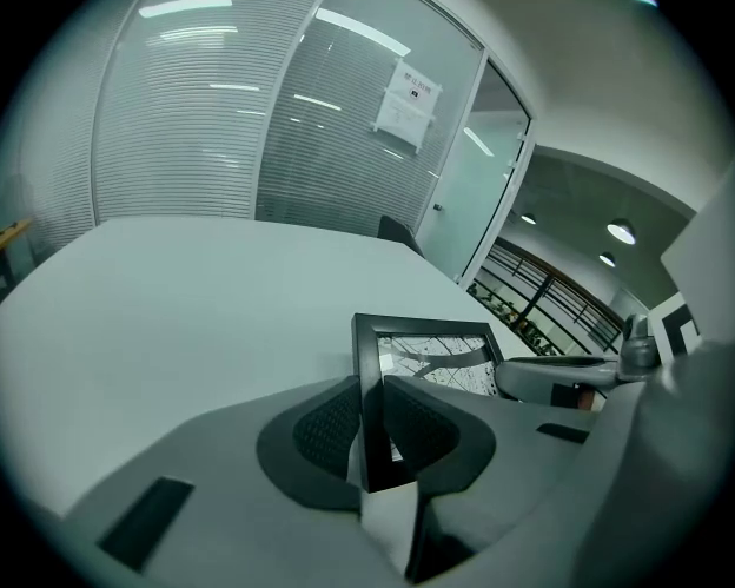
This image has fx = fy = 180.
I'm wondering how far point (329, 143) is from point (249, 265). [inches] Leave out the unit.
36.3
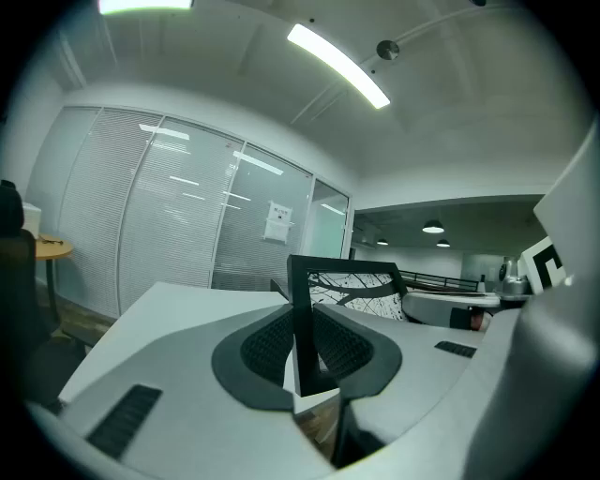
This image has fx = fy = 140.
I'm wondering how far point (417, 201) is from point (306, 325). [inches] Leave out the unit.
104.7
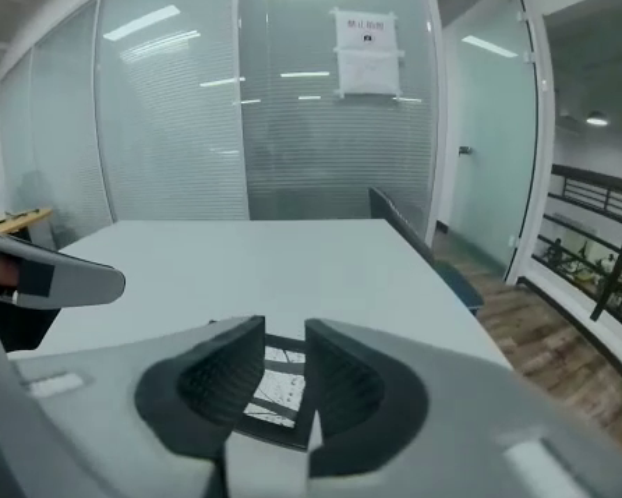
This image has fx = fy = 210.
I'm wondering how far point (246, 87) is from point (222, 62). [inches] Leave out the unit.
8.4
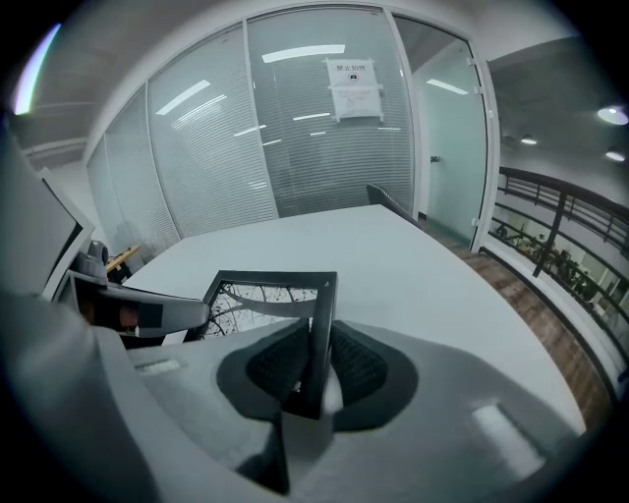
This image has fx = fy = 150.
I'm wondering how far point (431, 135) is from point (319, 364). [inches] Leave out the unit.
105.8
